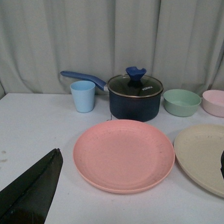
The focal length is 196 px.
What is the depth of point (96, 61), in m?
0.634
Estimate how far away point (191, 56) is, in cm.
62.7
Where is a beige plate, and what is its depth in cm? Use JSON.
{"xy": [203, 153], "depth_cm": 46.1}
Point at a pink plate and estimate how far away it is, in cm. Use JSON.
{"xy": [123, 154], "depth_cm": 46.1}
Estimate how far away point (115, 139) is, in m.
0.508
